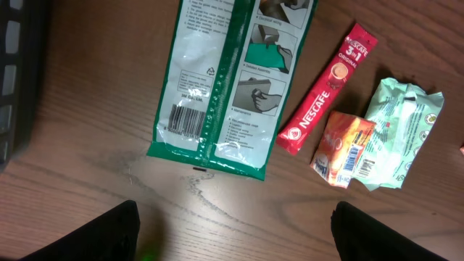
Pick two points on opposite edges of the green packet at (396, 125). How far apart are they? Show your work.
Physical size ≈ 13.0 cm
Edges: (368, 188), (415, 85)
Size in the image = sqrt((415 - 368)^2 + (188 - 85)^2) = 113 px
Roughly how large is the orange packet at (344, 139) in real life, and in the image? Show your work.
Physical size ≈ 7.1 cm
Edges: (328, 181), (354, 116)
Size in the image = sqrt((354 - 328)^2 + (181 - 116)^2) = 70 px
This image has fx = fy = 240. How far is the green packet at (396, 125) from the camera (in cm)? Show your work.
Distance from the camera = focal length * physical size / size in the image = 240 * 13.0 / 113 = 27.6 cm
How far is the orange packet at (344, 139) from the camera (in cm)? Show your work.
Distance from the camera = focal length * physical size / size in the image = 240 * 7.1 / 70 = 24.3 cm
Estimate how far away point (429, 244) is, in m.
0.33
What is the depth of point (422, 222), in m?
0.32
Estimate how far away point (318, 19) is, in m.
0.25
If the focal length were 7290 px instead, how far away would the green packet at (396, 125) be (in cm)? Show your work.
Distance from the camera = focal length * physical size / size in the image = 7290 * 13.0 / 113 = 838.7 cm
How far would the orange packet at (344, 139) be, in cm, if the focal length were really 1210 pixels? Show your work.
Distance from the camera = focal length * physical size / size in the image = 1210 * 7.1 / 70 = 122.7 cm
